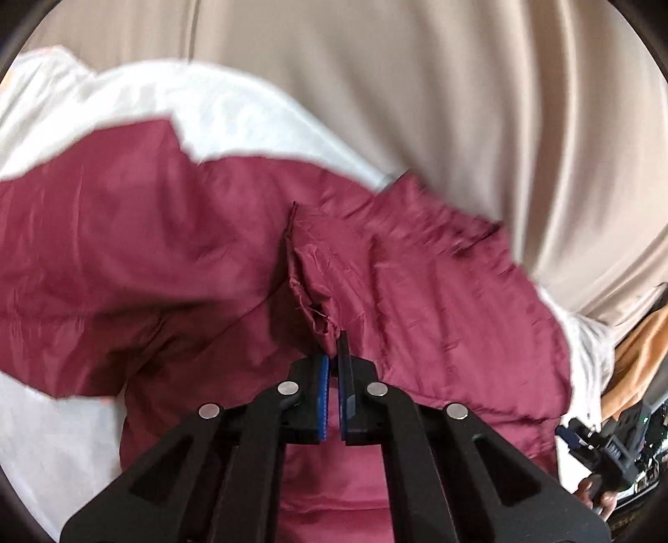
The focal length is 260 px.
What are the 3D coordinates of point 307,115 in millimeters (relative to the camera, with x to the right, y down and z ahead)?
(-30, -184, 258)

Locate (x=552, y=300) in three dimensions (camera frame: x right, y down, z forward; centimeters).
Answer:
(52.1, 6.1, 44.1)

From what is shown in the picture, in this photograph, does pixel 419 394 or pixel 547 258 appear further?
pixel 547 258

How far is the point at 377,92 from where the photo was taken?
21.6cm

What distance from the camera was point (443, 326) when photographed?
20.2 centimetres

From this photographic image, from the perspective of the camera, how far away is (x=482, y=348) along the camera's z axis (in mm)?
211

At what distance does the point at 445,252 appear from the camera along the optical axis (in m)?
0.276

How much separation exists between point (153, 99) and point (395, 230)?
313mm

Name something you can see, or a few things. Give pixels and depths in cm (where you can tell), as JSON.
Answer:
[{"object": "beige curtain", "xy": [417, 83], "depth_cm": 19.6}, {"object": "white sheet", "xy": [234, 108], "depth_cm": 22.8}, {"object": "maroon quilted jacket", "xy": [166, 251]}]

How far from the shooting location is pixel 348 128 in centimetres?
26.2

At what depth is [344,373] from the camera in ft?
0.288

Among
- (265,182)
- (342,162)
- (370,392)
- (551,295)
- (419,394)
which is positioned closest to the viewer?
(370,392)

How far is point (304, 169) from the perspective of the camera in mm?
233

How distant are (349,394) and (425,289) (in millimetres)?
161

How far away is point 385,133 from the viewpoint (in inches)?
10.11

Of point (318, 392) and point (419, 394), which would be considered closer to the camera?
point (318, 392)

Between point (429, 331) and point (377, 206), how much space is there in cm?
14.0
